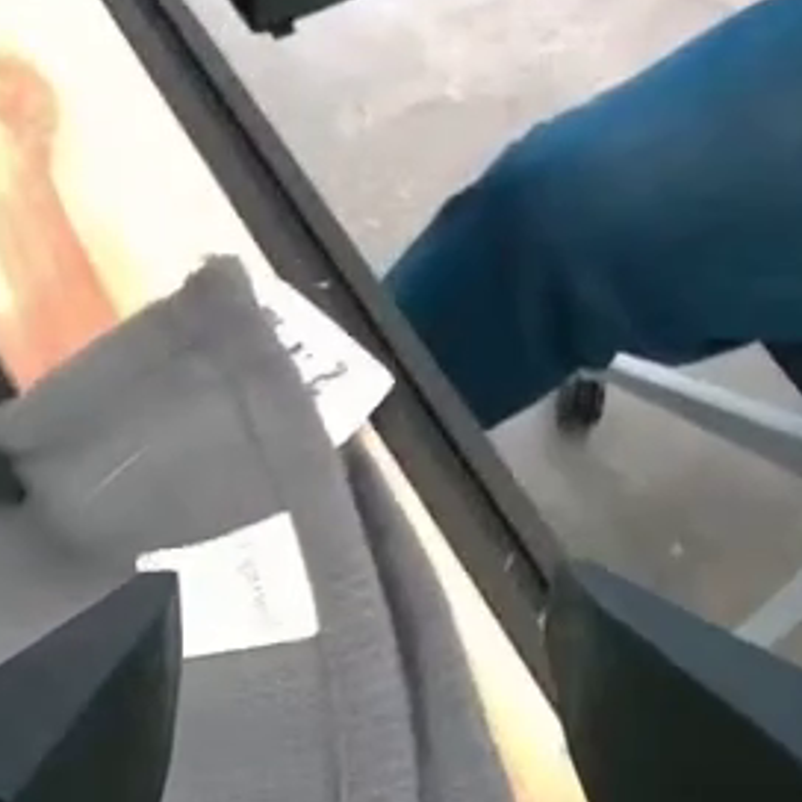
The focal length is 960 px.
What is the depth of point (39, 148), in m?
0.245
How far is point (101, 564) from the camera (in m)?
0.196
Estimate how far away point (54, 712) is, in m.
0.069
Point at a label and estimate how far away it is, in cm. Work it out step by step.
Position in the image: (234, 588)
Opposite edges: (213, 539), (246, 650)
Apparent size = sqrt((246 - 213)^2 + (650 - 539)^2) = 116 px
Actual size: about 2.4 cm
Depth = focal length * actual size / apparent size = 960 * 2.4 / 116 = 19.9 cm
